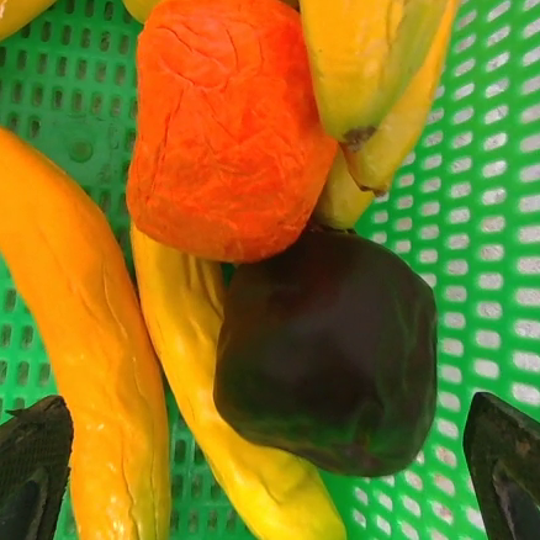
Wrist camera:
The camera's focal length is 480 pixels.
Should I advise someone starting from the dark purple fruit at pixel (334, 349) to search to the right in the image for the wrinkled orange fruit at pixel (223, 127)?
no

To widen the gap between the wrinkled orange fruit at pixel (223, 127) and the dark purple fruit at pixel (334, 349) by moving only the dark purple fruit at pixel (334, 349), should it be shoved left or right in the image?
right

